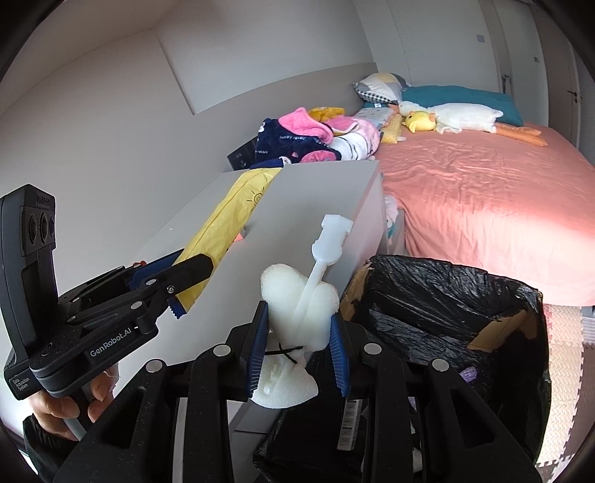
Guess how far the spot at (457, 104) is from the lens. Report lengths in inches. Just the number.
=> 38.8
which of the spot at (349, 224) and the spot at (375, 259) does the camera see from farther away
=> spot at (375, 259)
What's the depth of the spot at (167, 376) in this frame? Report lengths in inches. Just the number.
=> 2.4
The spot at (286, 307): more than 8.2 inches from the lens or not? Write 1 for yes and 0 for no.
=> 0
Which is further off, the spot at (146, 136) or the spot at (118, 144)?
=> spot at (146, 136)
